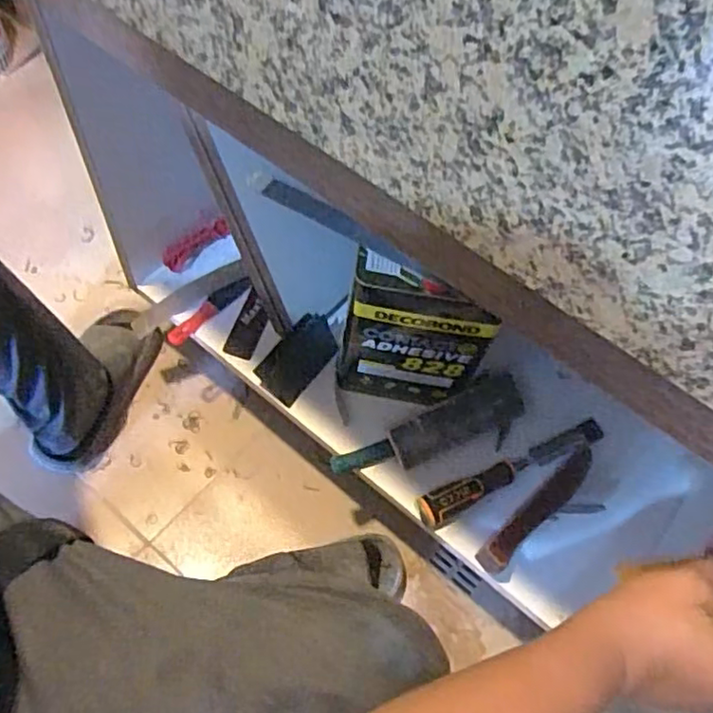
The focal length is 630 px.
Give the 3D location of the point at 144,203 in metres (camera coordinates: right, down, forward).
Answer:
(-0.272, -0.195, 0.806)

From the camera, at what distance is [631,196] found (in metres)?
0.274

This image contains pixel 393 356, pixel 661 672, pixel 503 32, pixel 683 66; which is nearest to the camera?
pixel 683 66

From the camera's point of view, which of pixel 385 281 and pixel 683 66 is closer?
pixel 683 66

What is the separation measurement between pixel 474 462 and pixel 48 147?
1180mm

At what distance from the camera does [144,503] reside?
36.07 inches

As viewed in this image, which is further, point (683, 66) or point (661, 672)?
point (661, 672)

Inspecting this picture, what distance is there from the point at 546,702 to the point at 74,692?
272 millimetres

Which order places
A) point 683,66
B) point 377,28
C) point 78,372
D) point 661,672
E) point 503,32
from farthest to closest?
point 78,372 > point 661,672 > point 377,28 > point 503,32 > point 683,66

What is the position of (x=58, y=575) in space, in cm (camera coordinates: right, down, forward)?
(-20.2, 14.8, 41.3)

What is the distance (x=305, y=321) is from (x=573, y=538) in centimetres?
44.2

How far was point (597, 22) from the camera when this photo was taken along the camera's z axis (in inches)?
9.37

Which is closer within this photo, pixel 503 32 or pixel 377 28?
pixel 503 32

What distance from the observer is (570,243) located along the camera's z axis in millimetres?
311

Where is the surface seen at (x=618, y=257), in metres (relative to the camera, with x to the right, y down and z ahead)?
(0.119, -0.045, 0.298)

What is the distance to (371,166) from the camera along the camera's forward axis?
36.7cm

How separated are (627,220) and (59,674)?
39.7 cm

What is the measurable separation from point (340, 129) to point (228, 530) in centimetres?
69.9

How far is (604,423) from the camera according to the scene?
2.850ft

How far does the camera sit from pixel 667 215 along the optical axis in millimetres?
270

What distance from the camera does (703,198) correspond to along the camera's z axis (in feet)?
0.838

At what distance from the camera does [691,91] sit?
9.16 inches

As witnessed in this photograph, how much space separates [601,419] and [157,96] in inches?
26.75
